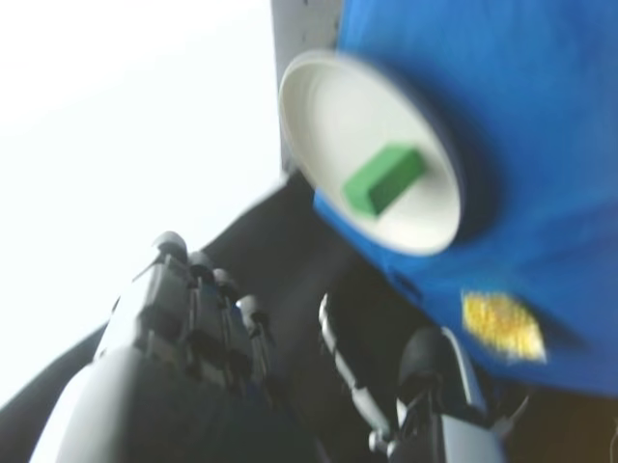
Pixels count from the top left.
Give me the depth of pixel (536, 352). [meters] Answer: About 0.271m.
